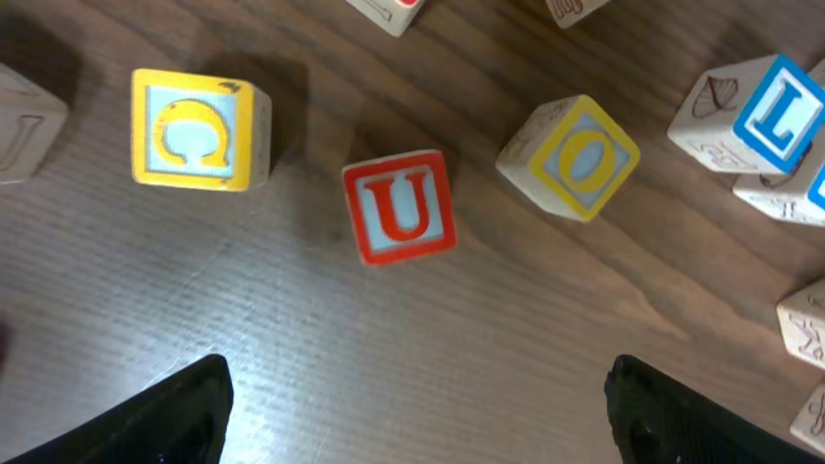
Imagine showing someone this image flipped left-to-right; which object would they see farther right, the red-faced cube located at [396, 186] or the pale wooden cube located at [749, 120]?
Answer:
The red-faced cube.
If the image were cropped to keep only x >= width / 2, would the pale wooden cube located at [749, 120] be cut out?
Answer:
No.
